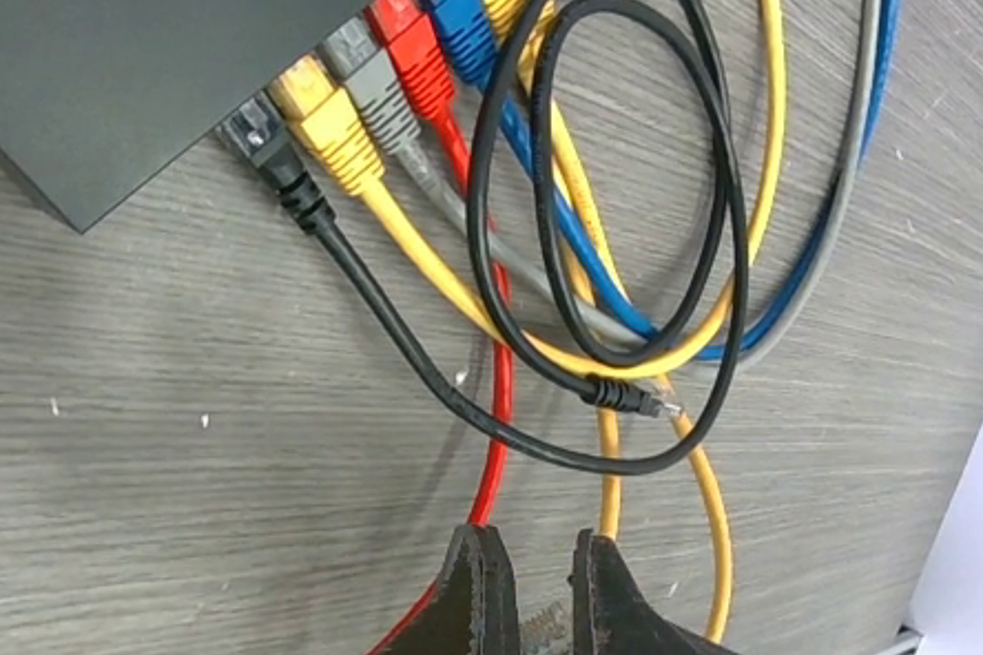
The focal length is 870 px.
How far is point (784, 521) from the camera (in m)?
0.470
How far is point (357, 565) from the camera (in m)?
0.269
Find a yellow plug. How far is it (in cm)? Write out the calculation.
Position in the image: (326, 122)
Endpoints: (306, 146), (354, 107)
Size in the image = √((354 - 306)² + (146 - 107)²) = 62 px
True size ≈ 1.4 cm
Depth = focal length × true size / size in the image = 870 × 1.4 / 62 = 19.6 cm
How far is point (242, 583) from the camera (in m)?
0.241
